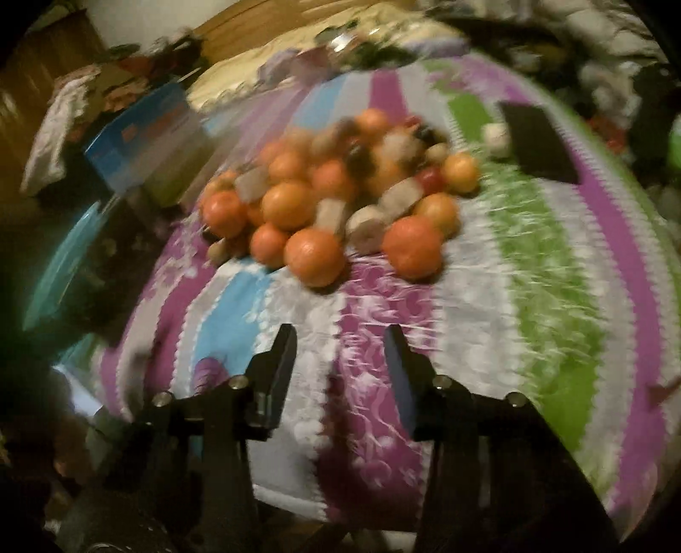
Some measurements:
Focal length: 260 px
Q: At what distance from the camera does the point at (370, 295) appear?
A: about 0.173m
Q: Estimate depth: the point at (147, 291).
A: about 0.262m
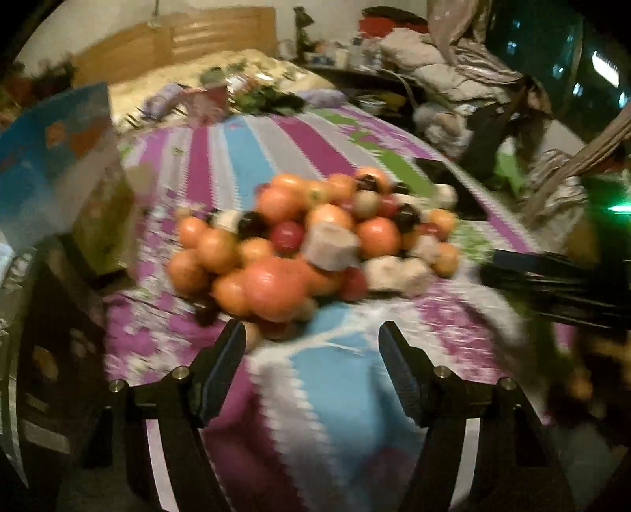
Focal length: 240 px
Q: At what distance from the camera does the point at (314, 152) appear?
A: about 0.377m
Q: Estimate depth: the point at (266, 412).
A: about 0.133m
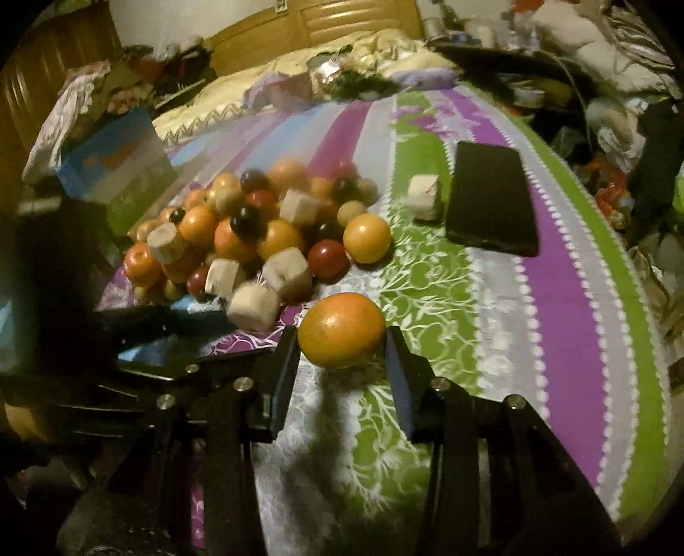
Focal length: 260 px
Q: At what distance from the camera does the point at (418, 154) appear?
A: about 0.265m
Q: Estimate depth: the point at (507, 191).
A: about 0.187m
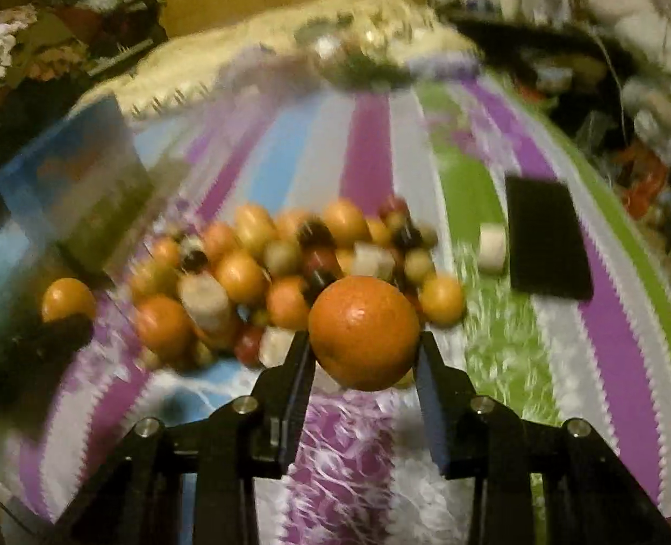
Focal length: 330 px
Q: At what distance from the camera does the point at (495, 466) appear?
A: about 0.053m
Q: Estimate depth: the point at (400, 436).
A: about 0.188m
